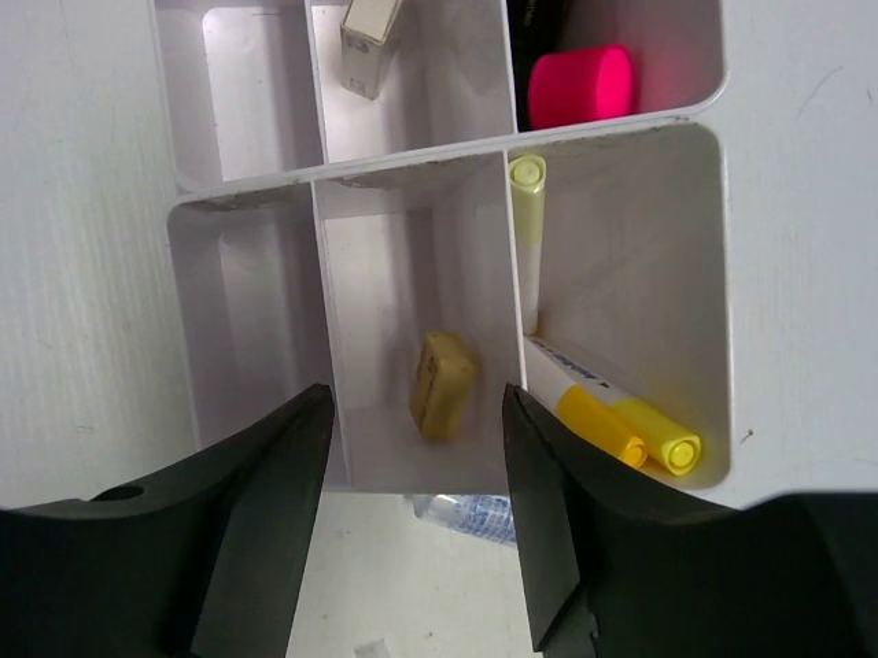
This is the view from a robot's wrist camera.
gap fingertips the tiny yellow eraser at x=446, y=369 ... 0.03 m
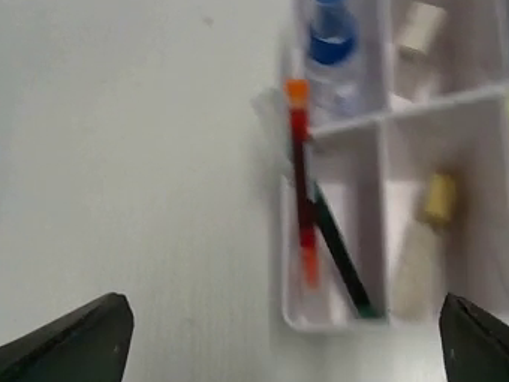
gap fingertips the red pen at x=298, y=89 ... 0.16 m
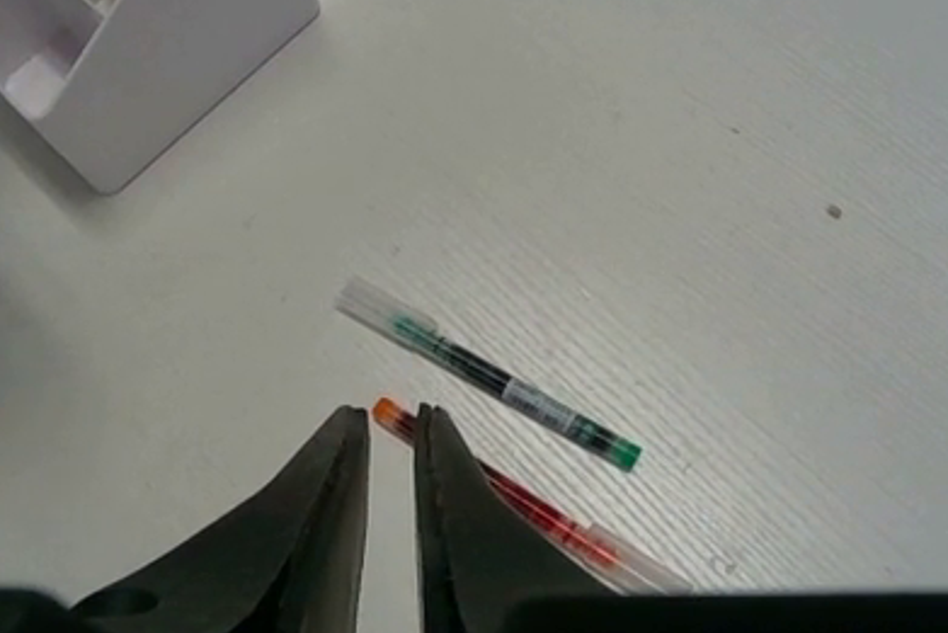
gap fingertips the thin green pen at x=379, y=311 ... 0.26 m
